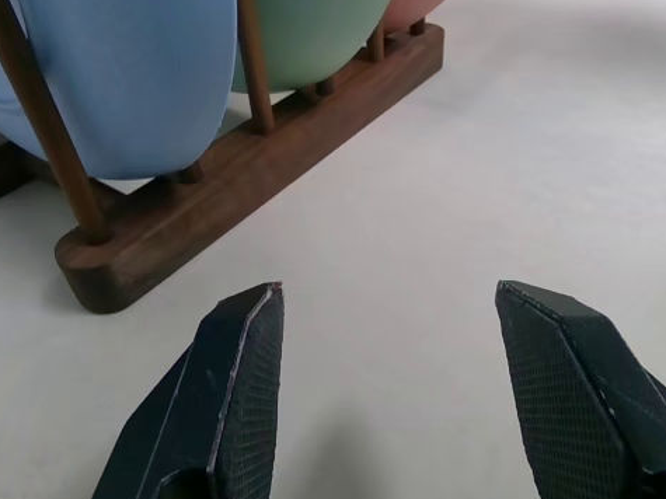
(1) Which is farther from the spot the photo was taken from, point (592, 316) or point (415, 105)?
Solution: Point (415, 105)
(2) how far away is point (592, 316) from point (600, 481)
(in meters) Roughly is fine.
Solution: 0.02m
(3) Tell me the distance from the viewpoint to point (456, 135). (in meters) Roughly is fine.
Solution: 0.24m
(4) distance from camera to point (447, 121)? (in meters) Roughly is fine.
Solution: 0.24m
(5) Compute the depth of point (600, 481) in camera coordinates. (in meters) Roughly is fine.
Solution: 0.06m
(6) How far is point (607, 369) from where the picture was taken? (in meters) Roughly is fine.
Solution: 0.07m
